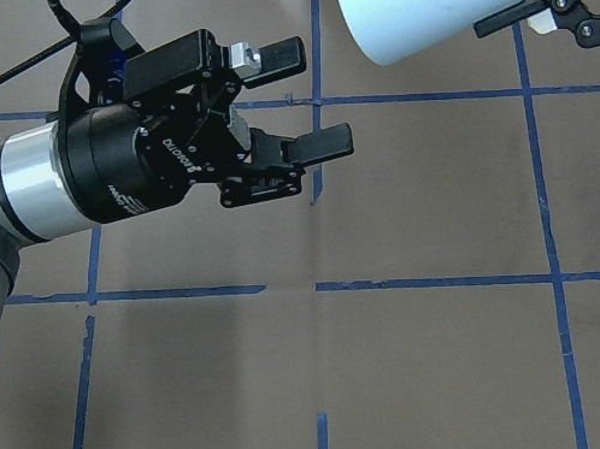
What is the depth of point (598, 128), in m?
0.945
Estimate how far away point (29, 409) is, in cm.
84.5
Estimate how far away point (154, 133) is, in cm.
51.9
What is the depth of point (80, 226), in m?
0.563
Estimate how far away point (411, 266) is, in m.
0.888
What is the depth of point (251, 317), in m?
0.873
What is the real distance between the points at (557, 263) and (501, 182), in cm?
11.2
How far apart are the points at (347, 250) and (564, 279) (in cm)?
22.7
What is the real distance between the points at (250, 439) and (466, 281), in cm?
27.8
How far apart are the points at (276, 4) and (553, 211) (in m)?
0.427
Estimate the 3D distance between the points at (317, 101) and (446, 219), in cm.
21.4
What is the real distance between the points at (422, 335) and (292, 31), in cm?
42.6
